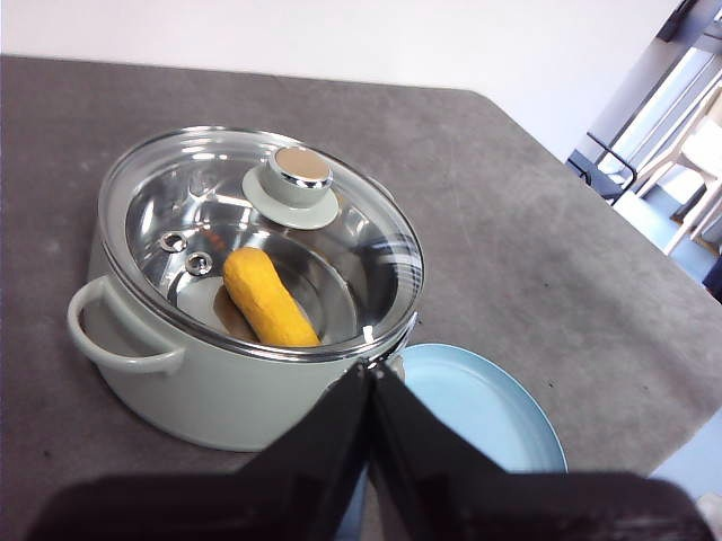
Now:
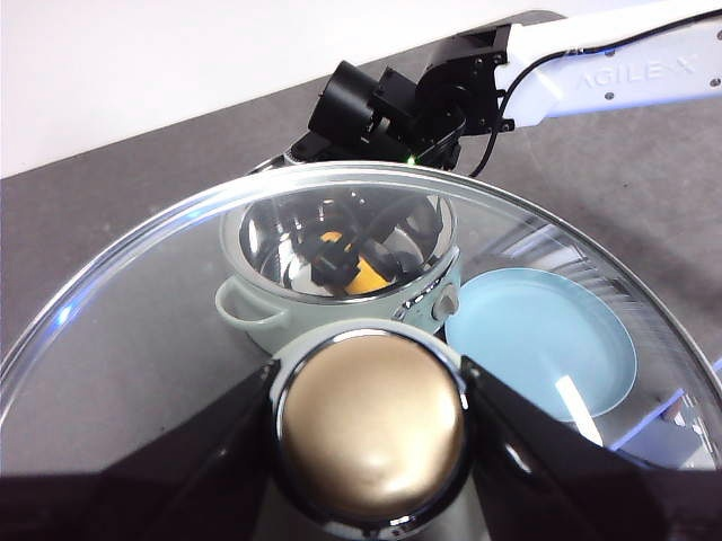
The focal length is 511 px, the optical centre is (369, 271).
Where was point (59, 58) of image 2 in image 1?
out of view
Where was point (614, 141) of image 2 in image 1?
[537, 238]
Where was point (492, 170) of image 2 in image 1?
[425, 232]
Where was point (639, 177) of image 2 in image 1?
[558, 280]
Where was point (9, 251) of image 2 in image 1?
out of view
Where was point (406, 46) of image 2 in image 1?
[351, 78]
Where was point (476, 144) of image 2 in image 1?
[412, 200]
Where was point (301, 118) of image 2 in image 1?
[224, 108]
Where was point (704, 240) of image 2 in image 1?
[613, 360]
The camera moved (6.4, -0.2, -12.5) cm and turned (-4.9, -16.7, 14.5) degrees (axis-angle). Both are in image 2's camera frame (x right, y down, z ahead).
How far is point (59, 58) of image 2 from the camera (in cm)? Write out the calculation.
Same point in image 1: out of view, so can't triangulate
Estimated depth ~ 71.1 cm
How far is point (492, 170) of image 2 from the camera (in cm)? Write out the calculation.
Same point in image 1: (425, 232)
Lens distortion: small
Without the rotation = (425, 232) rotated by (4.9, 16.7, -14.5) degrees = (566, 149)
Parallax in x = 566 - 492 = 74 px
Pixels from centre = 566 - 369 = 197 px
Depth = (focal length * move right - pixels from centre * move ahead) / parallax = (511 * 6.4 - 197 * (-12.5)) / 74 = (3270.4 - (-2462.5)) / 74 = 5732.9 / 74 = 77.5 cm
